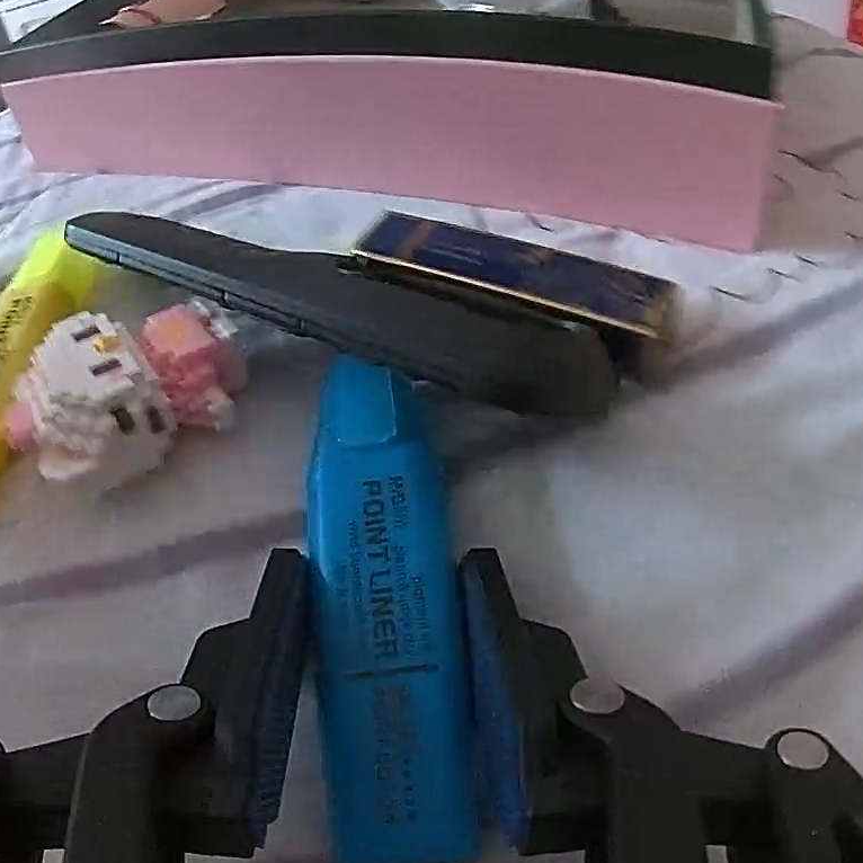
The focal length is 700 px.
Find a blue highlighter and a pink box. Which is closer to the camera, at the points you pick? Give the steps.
Blue highlighter: pixel (394, 686), depth ≈ 9.3 cm
Pink box: pixel (658, 157), depth ≈ 15.7 cm
Comparison: 9.3 < 15.7
Closer to the camera: blue highlighter
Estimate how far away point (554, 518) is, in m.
0.123
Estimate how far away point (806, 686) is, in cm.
9.1
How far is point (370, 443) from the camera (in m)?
0.122
